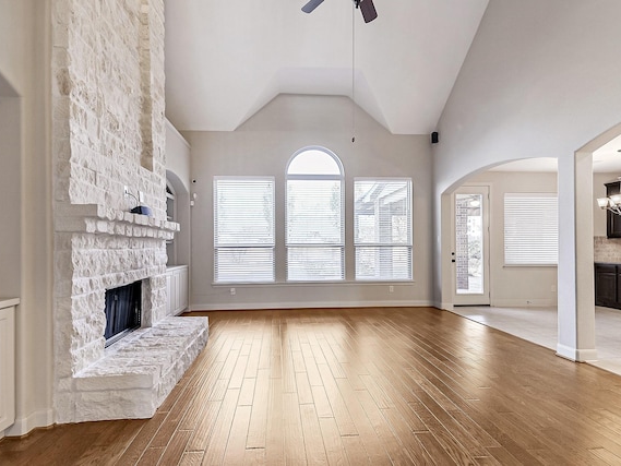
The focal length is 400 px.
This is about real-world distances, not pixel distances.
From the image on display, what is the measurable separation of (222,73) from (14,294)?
491 centimetres

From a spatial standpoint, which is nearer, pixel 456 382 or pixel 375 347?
pixel 456 382

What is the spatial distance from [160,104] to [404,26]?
12.7 feet

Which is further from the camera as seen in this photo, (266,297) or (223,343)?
(266,297)

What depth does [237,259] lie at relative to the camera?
7.41 metres

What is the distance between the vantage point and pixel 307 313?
276 inches

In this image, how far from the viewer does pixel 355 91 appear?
24.3 feet

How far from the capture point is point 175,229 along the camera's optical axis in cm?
469

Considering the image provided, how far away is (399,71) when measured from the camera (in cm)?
680

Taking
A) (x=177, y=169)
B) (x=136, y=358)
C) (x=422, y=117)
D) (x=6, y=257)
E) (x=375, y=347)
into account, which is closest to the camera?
(x=6, y=257)

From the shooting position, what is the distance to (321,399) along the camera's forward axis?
319cm

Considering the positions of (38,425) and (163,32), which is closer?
(38,425)

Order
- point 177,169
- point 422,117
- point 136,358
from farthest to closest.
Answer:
point 422,117 > point 177,169 > point 136,358

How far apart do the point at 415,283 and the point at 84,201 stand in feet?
20.5

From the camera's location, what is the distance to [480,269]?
8077 mm

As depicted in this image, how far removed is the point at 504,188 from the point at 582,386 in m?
5.38

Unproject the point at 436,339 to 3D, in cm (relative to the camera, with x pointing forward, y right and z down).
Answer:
(522, 161, 138)

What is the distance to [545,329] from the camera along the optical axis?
5.89 metres

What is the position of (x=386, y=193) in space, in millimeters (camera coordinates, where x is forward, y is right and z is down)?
(7825, 1474, -760)

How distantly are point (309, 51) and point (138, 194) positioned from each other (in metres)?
3.86

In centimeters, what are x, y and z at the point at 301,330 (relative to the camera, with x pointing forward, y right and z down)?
(571, -13, 138)

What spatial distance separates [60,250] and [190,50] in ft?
14.3

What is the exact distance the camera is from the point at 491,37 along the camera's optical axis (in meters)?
5.86
